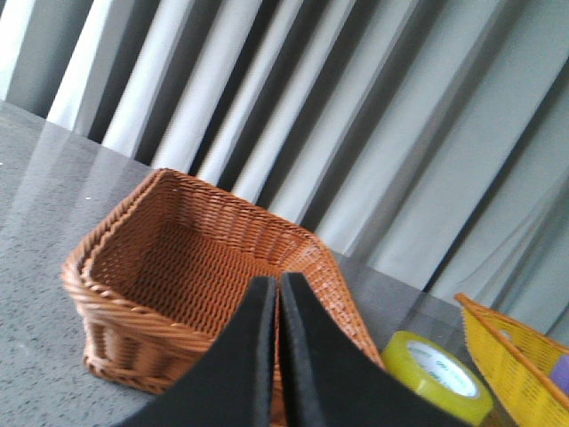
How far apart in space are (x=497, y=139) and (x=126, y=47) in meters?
0.672

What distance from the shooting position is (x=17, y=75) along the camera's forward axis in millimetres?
691

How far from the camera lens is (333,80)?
763 millimetres

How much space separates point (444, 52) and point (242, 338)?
2.526 feet

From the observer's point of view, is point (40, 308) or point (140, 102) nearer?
point (40, 308)

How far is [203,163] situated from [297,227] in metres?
0.274

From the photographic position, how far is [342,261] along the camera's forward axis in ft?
2.617

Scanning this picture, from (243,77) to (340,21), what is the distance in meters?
0.186

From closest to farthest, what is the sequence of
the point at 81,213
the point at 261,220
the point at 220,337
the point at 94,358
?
1. the point at 220,337
2. the point at 94,358
3. the point at 81,213
4. the point at 261,220

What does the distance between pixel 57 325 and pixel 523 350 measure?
2.168ft

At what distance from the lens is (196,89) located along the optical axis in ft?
2.416

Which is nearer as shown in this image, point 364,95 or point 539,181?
point 364,95

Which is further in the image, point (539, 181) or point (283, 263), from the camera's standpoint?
point (539, 181)

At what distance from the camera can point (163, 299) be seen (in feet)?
1.272

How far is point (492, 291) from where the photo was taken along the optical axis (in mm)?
890

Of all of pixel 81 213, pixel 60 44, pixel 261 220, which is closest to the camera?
pixel 81 213

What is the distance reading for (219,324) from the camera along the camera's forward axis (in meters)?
0.398

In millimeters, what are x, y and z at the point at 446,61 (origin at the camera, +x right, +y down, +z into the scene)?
(275, -224, 745)

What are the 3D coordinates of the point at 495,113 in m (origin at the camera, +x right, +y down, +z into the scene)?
(0.381, -0.145, 0.794)

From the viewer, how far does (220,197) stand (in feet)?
1.854

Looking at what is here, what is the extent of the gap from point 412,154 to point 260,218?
0.361 m

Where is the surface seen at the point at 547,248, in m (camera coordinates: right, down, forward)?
(0.540, 0.113, 0.906)

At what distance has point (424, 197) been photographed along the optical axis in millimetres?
845
